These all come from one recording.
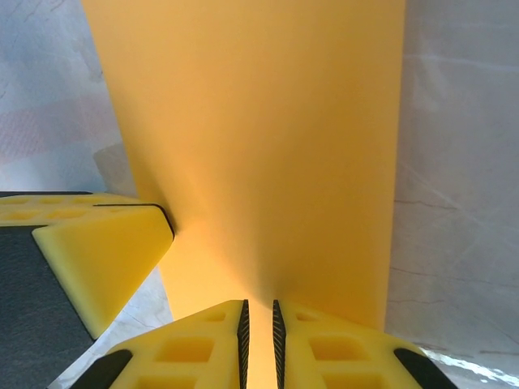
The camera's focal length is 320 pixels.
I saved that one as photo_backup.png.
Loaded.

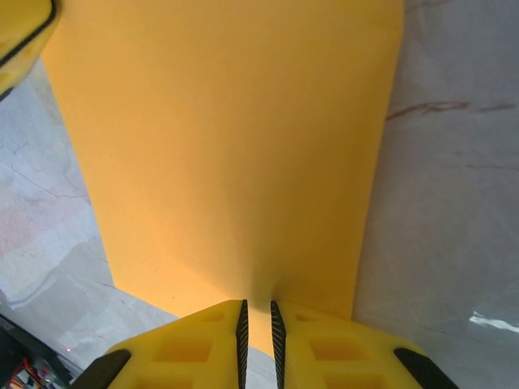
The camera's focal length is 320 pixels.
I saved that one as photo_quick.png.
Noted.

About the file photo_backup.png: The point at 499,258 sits 63 millimetres from the camera.
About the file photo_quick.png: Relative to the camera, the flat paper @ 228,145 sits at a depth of 71 millimetres.
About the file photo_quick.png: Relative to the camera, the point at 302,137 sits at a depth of 61 millimetres.
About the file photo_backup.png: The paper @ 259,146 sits 82 millimetres from the camera.
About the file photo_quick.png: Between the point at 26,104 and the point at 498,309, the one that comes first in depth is the point at 498,309.
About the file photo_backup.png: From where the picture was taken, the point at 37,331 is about 85 millimetres away.
